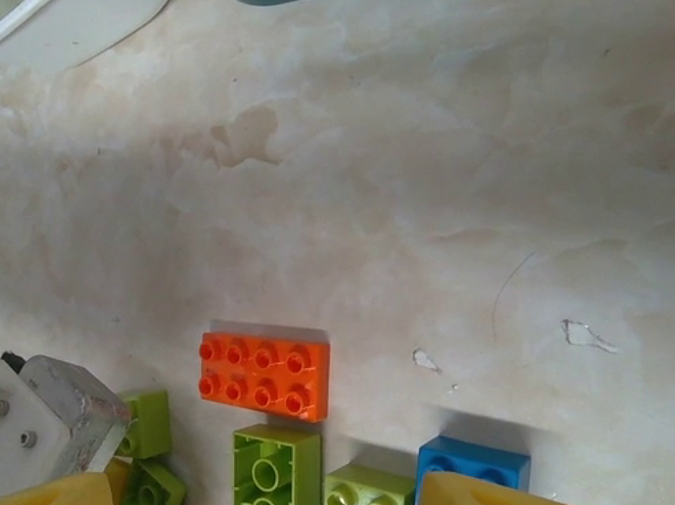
Out of the blue brick near (451, 455) and the long green lego near (278, 461), the one positioned closer to the gripper's fingertips is the blue brick.
In terms of distance from the viewer, the blue brick near (451, 455) is, compared with the square lime brick near (147, 439), closer.
Compared with the jaws, the square lime brick near (147, 439) is further to the left in the image.
The position of the long green lego near (278, 461), relative to the orange brick near (269, 375) in the camera's left/right, up/down and forward/back directions, is 0.4 centimeters right, 3.2 centimeters down and 1.4 centimeters back.
